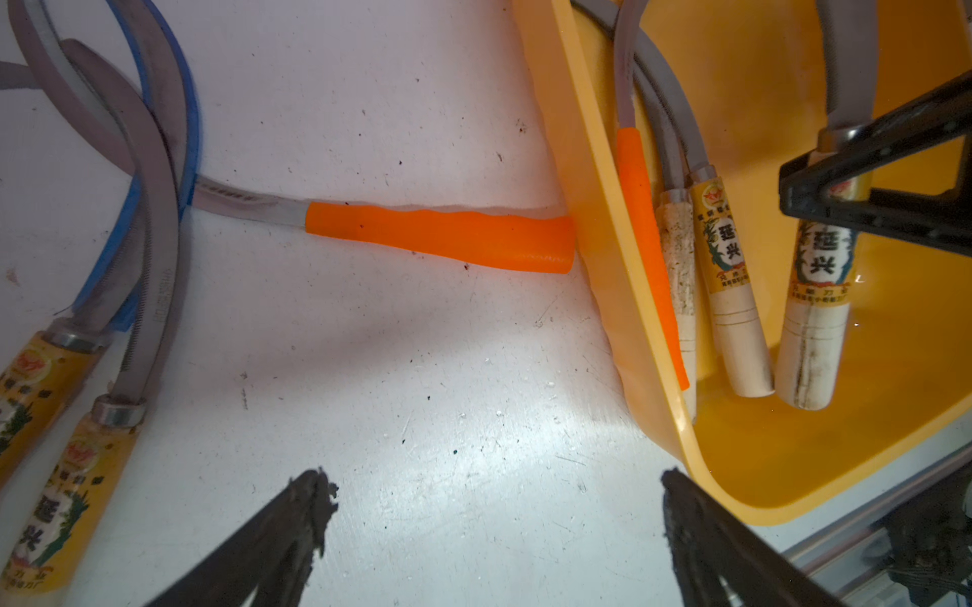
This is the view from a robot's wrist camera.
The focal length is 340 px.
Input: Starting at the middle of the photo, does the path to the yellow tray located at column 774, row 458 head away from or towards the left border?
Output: Away from
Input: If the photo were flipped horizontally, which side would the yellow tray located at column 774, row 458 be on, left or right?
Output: Left
